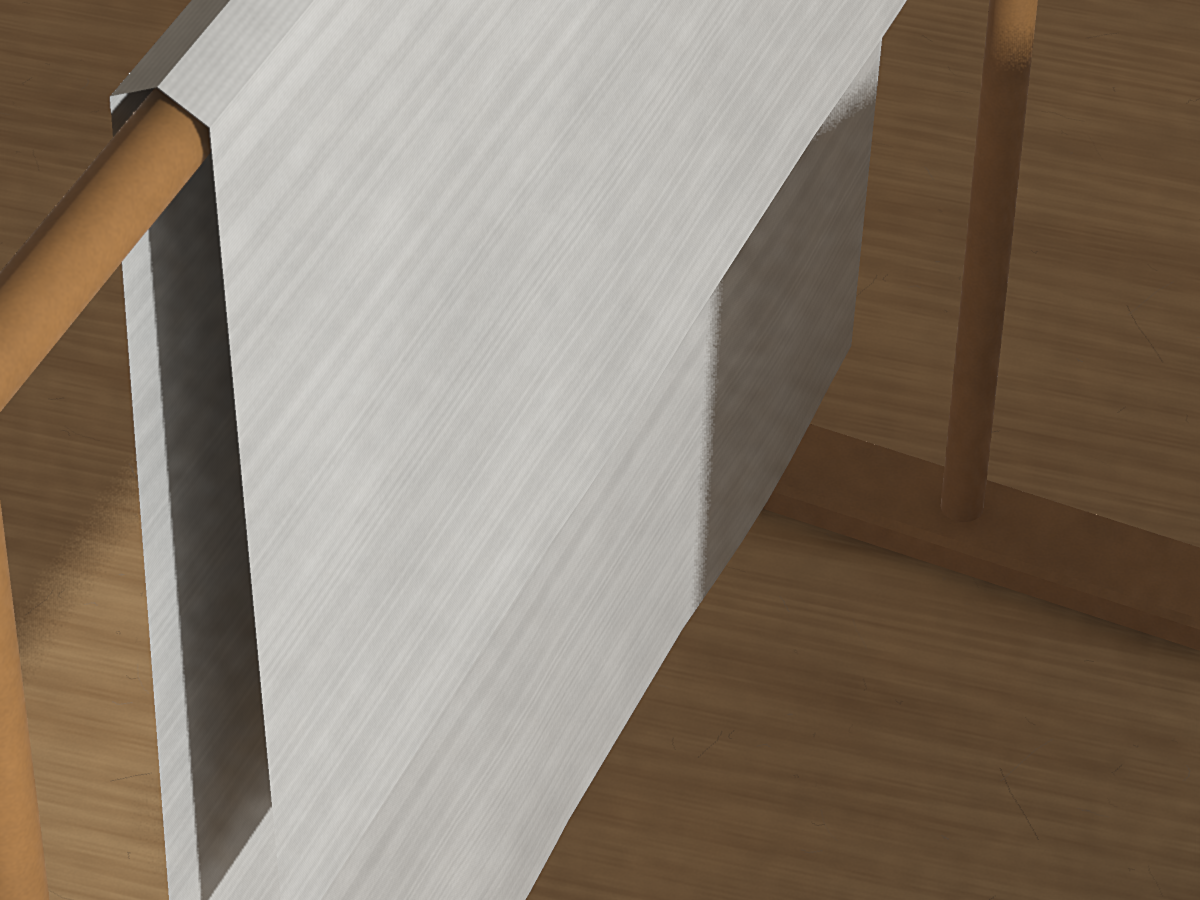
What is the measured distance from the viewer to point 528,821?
3.015ft

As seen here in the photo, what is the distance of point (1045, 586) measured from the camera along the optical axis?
116.2 centimetres

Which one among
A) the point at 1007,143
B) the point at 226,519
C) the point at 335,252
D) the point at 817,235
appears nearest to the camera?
the point at 335,252

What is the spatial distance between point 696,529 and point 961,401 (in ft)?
0.602

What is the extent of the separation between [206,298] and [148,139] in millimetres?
66

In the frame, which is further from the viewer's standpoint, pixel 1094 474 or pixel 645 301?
pixel 1094 474

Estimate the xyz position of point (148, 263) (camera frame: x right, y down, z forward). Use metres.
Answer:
(-0.068, -0.028, 0.629)

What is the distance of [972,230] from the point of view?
3.614 feet

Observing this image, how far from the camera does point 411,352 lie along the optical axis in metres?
0.693

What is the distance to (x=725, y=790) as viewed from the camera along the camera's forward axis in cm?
111.7

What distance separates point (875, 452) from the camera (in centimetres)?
119.3

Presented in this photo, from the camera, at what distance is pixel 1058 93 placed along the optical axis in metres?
1.328

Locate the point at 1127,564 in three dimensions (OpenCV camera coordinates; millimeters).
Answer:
(146, 32, 1162)

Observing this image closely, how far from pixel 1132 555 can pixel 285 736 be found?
1.692 feet

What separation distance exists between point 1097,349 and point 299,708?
0.589 m

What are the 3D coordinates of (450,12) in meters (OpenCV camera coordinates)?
(-0.024, -0.069, 0.666)

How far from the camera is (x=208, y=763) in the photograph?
0.720 metres

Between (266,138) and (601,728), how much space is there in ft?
1.190

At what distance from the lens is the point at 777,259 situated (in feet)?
3.168

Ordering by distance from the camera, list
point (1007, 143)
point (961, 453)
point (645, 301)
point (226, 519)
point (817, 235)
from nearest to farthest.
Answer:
point (226, 519), point (645, 301), point (817, 235), point (1007, 143), point (961, 453)

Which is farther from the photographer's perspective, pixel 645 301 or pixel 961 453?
pixel 961 453

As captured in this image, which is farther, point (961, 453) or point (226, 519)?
point (961, 453)

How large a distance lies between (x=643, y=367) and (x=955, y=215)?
19.19 inches
